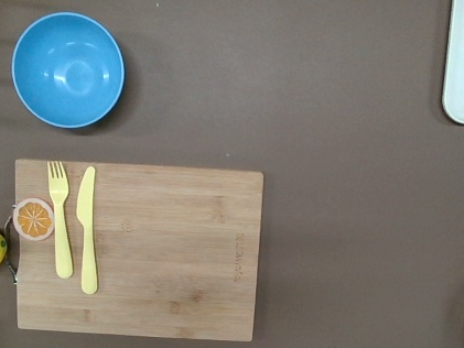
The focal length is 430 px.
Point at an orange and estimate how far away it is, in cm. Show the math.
Location: (34, 220)
Edges: (33, 198), (33, 240)
Size in pixels = 240 - 198 = 42 px
Real size ≈ 5.7 cm
Depth = focal length × real size / size in pixels = 430 × 5.7 / 42 = 58.4 cm
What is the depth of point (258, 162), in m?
0.575
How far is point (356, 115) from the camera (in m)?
0.567
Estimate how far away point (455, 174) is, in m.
0.578
